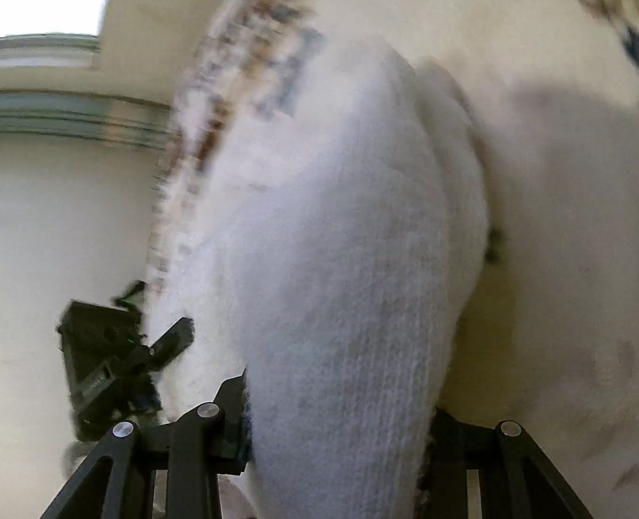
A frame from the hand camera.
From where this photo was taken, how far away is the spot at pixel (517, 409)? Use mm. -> 64 millimeters.
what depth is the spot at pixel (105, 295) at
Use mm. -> 1268 millimeters.
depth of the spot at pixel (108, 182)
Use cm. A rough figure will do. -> 133 centimeters.
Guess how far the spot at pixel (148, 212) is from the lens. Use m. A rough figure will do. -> 1.49 meters.
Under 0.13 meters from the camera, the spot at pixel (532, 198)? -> Yes.
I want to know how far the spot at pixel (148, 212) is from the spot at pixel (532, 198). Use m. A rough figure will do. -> 1.80 meters.
